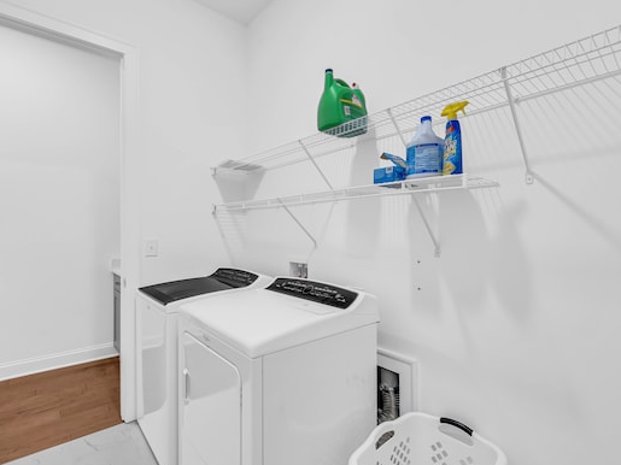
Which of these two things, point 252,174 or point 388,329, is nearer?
point 388,329

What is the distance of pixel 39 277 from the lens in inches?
109

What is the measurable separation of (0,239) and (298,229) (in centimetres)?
271

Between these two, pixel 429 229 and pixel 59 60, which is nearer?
pixel 429 229

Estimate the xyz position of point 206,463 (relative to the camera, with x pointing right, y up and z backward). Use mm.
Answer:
(-436, -960, -1265)

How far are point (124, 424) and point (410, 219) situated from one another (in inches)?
89.7

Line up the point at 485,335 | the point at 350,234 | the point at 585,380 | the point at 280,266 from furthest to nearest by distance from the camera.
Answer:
the point at 280,266, the point at 350,234, the point at 485,335, the point at 585,380

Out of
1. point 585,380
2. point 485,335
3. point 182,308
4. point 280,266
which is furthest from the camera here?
point 280,266

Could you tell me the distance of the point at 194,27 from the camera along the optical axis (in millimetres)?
2215

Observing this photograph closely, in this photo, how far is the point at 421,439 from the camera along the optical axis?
51.3 inches

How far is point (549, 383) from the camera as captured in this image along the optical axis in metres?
1.06

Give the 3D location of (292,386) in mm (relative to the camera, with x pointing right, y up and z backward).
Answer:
(-68, -547, -1096)

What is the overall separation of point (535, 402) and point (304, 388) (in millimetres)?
792

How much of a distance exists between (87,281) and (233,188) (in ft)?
6.35

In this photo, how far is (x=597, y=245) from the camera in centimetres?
98

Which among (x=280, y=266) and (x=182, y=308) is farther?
(x=280, y=266)

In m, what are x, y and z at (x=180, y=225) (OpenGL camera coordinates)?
(-0.95, 0.05, -2.16)

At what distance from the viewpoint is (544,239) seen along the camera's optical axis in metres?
1.07

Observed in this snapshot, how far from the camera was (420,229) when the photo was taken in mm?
1387

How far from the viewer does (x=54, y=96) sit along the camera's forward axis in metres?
2.82

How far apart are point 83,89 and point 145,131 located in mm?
1708

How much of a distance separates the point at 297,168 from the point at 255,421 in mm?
1482

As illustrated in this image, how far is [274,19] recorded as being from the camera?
222 centimetres
